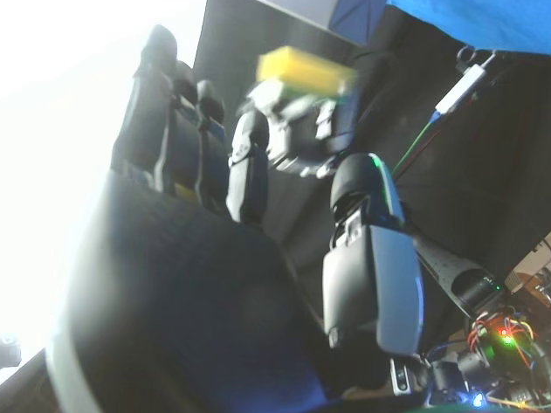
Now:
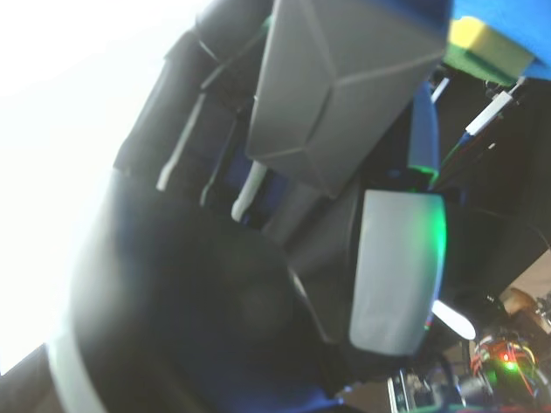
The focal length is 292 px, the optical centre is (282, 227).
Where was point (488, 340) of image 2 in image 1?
[484, 316]
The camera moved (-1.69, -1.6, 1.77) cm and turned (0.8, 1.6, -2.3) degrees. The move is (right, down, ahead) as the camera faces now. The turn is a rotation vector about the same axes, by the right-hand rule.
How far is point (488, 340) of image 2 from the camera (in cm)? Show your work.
In image 1: (484, 316)
Lens distortion: too large to triangulate
Depth ~ 43.9 cm
